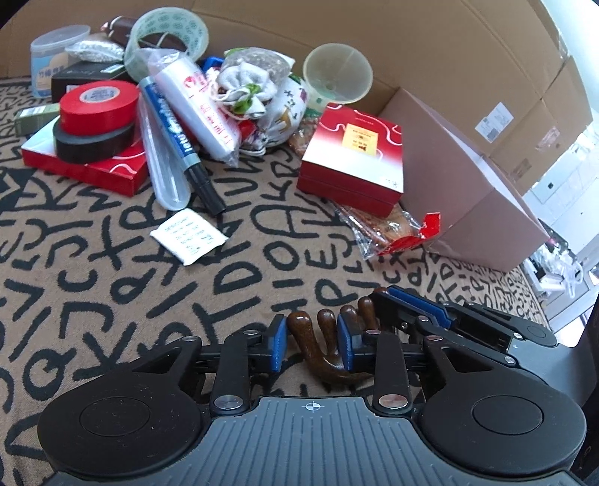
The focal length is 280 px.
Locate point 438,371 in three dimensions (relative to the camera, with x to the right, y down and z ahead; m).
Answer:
(0.038, 0.035, 0.072)

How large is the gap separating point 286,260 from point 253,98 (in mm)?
143

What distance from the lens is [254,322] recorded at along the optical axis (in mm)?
169

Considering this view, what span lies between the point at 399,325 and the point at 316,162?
0.162 metres

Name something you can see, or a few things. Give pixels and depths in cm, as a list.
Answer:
- cardboard box (461, 179): 28.7 cm
- dark brown wooden claw-shaped massager (310, 349): 15.6 cm

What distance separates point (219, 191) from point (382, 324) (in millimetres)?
169

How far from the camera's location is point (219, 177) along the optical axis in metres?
0.236

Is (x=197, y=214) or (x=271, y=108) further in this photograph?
(x=271, y=108)

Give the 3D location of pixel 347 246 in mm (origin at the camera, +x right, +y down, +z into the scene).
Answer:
(34, -7, 260)

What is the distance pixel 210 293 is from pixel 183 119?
0.141 metres

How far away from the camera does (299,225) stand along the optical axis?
0.247 m

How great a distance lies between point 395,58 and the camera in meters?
0.350

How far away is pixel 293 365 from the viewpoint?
161 millimetres

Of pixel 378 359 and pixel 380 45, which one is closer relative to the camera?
pixel 378 359

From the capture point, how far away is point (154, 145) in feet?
0.599

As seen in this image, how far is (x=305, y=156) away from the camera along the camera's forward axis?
0.838 ft

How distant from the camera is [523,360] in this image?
0.125m

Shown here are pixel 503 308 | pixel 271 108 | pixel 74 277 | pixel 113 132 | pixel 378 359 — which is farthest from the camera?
pixel 503 308
